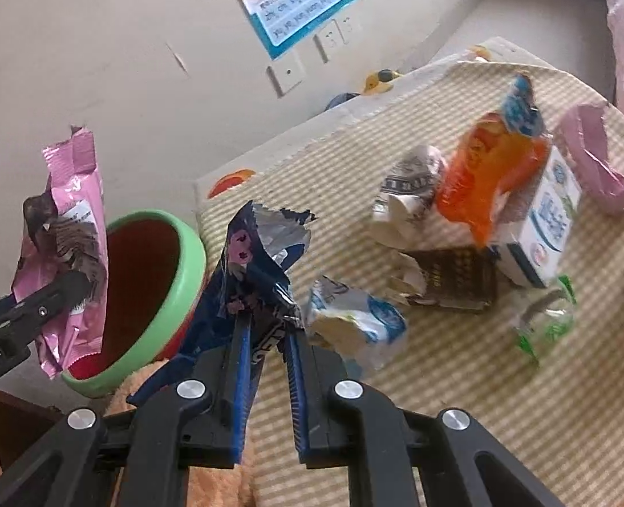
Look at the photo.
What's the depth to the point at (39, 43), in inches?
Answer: ~14.2 inches
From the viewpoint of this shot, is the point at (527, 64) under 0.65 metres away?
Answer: yes
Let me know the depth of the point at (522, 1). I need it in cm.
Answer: ~126.4 centimetres
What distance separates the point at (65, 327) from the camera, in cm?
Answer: ~17.0 centimetres
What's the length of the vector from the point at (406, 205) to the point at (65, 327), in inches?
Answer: ~10.5 inches
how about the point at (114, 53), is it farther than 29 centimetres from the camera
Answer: yes
